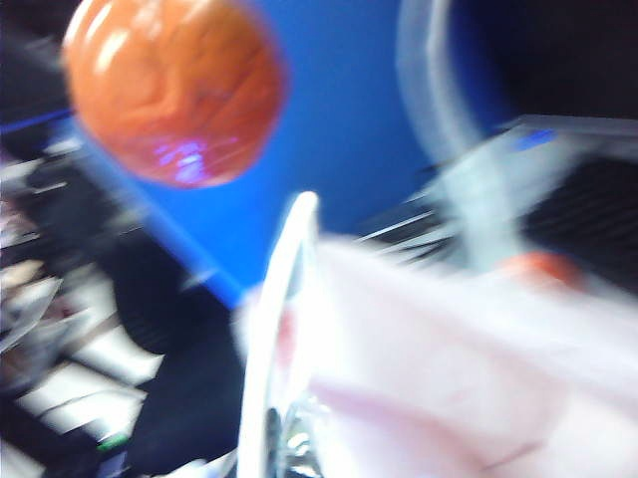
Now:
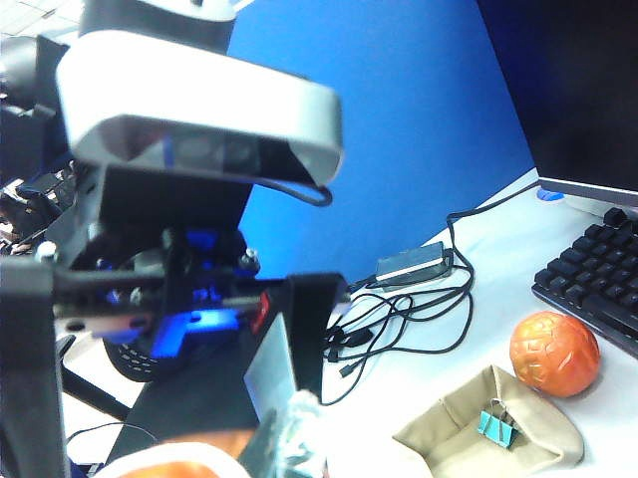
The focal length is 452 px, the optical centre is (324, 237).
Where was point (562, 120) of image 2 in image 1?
[534, 49]
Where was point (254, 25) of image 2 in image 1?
out of view
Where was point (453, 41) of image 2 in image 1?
out of view
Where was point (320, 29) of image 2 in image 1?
out of view
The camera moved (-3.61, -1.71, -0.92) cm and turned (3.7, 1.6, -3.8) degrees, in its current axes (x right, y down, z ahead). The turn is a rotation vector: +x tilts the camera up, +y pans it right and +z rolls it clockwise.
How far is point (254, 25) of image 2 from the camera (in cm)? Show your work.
In image 1: out of view, so can't triangulate
Depth by eye ≈ 57.4 cm
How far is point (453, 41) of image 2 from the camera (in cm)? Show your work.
In image 1: out of view, so can't triangulate
Depth by eye ≈ 65.3 cm
